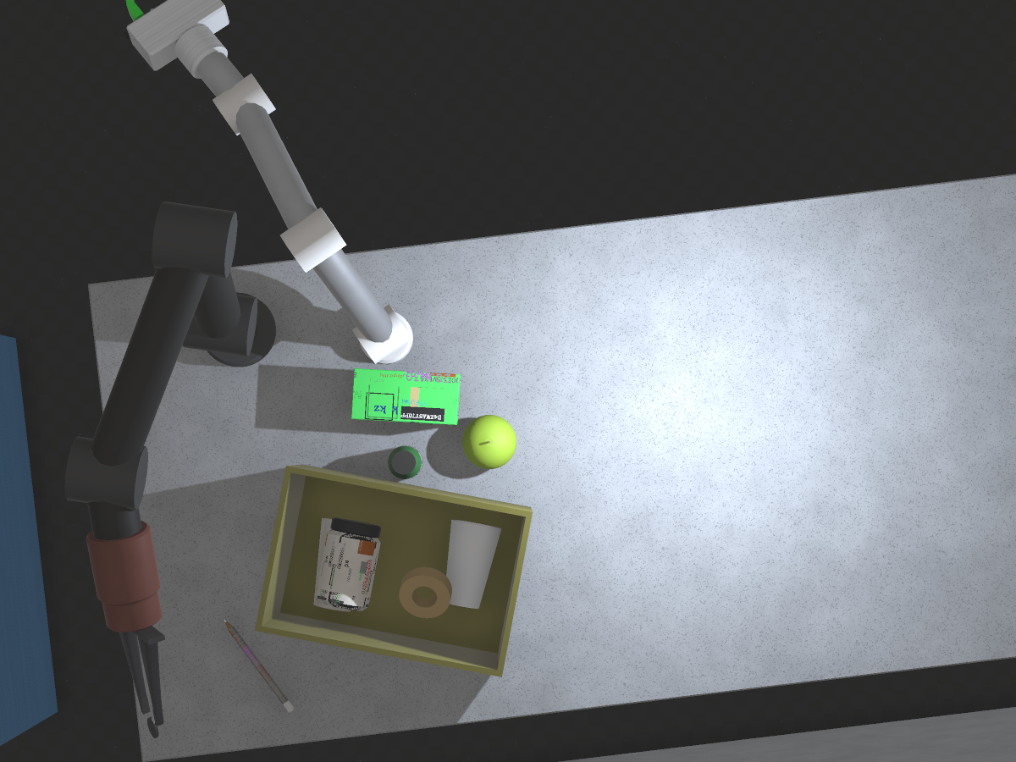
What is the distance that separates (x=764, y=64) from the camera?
3827mm

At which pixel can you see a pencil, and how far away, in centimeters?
[259,667], 286.3 centimeters

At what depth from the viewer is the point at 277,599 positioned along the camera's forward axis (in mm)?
2796

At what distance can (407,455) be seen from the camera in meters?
2.792

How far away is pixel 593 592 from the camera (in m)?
2.875

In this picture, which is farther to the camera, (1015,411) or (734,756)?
(734,756)

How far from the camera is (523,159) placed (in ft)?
12.539

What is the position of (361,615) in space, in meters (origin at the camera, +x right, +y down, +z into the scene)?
(-0.188, 0.302, 2.871)

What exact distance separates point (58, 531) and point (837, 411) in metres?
1.524

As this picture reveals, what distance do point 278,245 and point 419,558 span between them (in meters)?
1.088

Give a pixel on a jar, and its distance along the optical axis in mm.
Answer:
[348,565], 2740 mm

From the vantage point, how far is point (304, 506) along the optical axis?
287.5cm

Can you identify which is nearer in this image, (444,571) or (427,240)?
(444,571)

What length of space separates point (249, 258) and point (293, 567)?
41.71 inches

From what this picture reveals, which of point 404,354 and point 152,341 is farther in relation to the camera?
point 404,354

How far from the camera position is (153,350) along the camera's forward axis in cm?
241.7

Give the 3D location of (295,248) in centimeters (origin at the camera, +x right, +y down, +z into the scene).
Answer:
(-23.9, -14.9, 250.4)

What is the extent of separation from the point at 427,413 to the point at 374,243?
105.9cm

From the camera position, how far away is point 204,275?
2395 millimetres
